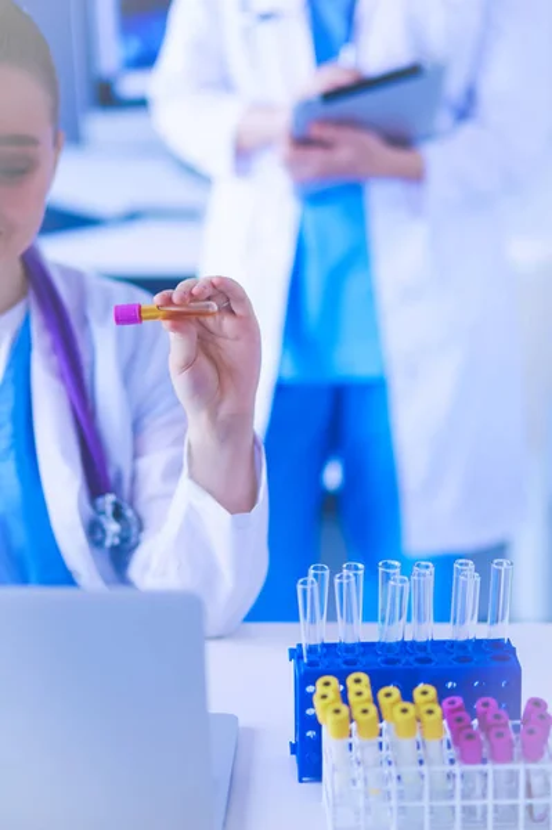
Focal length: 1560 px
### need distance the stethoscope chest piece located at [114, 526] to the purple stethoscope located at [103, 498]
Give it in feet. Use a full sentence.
Measured in 3D, the distance from the stethoscope chest piece located at [114, 526] to the purple stethoscope located at [103, 498] is 0.1 feet.

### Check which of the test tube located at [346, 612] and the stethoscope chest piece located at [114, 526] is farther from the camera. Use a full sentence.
Of the two, the test tube located at [346, 612] and the stethoscope chest piece located at [114, 526], the farther is the stethoscope chest piece.

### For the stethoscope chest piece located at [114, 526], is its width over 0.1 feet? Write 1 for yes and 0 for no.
1

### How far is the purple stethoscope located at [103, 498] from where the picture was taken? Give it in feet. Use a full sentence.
From where the picture was taken, the purple stethoscope located at [103, 498] is about 5.1 feet away.

